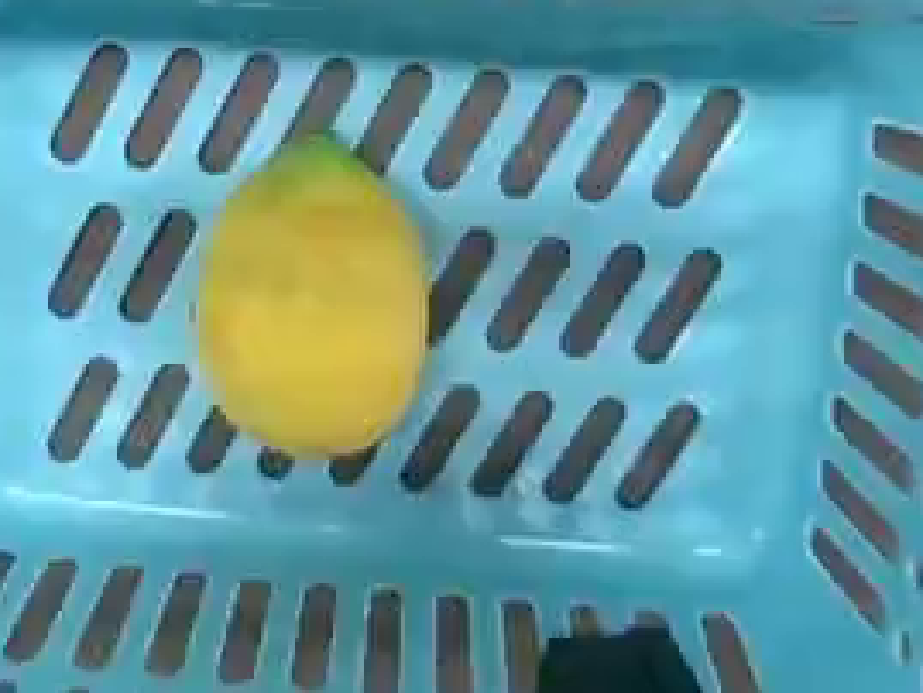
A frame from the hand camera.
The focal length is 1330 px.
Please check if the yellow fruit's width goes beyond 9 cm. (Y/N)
N.
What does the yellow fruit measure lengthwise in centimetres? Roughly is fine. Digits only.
9
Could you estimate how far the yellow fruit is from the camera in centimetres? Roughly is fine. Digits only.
34
